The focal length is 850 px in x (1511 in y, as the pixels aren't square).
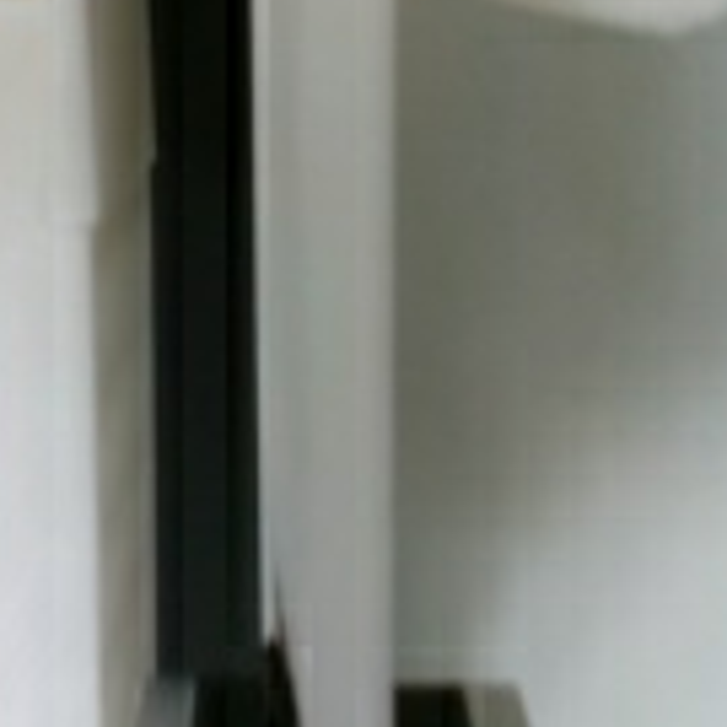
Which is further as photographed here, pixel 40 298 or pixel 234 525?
pixel 234 525

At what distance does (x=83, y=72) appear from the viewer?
9.4cm

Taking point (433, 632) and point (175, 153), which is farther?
point (175, 153)

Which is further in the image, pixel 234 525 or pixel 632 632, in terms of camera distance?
pixel 234 525

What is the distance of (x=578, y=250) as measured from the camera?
95mm

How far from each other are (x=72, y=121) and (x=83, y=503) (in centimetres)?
2.6

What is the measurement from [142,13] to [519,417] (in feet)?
0.194

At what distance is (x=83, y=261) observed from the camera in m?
0.096

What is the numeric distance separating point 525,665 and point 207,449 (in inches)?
1.98

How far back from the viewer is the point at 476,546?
9.9 centimetres

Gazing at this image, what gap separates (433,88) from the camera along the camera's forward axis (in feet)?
0.301

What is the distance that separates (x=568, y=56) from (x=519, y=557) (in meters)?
0.032

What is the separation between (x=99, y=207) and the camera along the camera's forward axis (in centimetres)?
9.6

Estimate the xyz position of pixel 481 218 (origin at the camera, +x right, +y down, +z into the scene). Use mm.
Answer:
(13, -9, 94)

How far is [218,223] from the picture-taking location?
0.400 feet

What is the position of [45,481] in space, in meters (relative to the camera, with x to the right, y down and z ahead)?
(-0.038, 0.008, 0.099)

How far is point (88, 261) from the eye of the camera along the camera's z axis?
96mm

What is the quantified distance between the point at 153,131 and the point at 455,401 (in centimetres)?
5.1

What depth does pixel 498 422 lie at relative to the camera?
9.8 centimetres

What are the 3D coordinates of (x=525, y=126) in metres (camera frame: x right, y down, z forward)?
(0.017, -0.014, 0.093)
